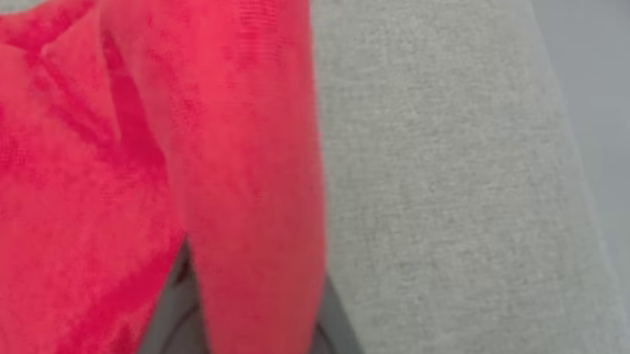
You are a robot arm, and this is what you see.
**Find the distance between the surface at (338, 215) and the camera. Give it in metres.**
Around 0.211 m.

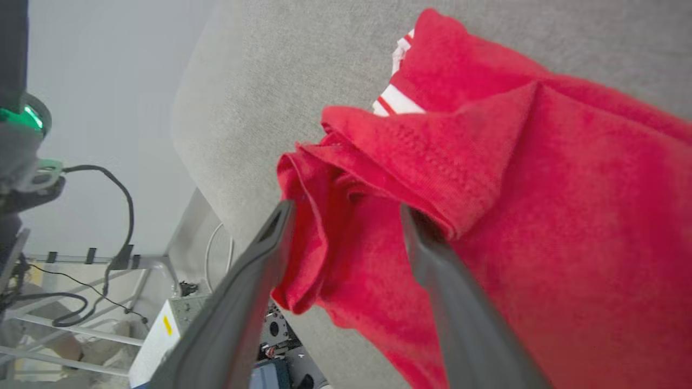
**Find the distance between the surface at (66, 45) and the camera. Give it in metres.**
Around 0.523 m.

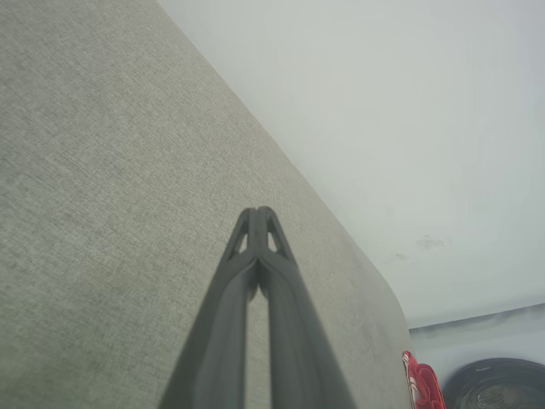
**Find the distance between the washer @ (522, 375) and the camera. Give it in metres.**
Around 0.910 m.

